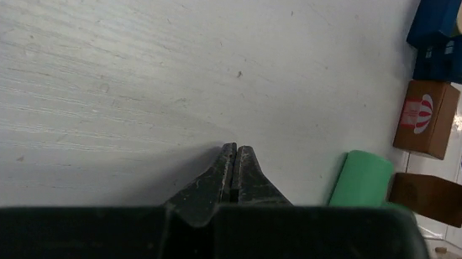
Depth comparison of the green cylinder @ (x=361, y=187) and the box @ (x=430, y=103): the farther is the box.
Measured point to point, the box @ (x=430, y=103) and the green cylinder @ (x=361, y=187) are 10.3cm apart.
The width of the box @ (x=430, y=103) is 4.3cm.
